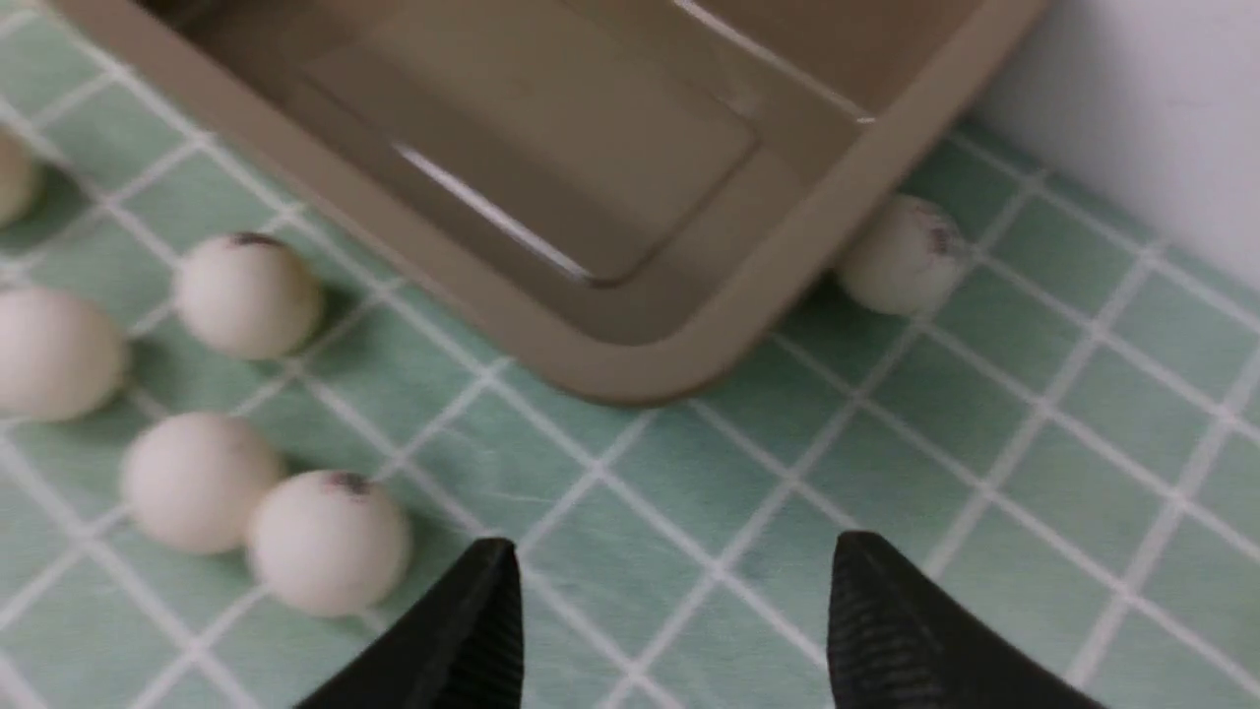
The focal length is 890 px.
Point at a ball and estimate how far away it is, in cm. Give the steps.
Pixel: (330, 533)
Edge pixels: (277, 488), (382, 599)
Size in the image = sqrt((382 - 277)^2 + (599 - 488)^2) = 153 px
True size ≈ 4.2 cm
Depth = focal length * true size / size in the image = 890 * 4.2 / 153 = 24.4 cm
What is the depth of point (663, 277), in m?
0.309
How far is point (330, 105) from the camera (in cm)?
33.0
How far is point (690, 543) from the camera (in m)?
0.276
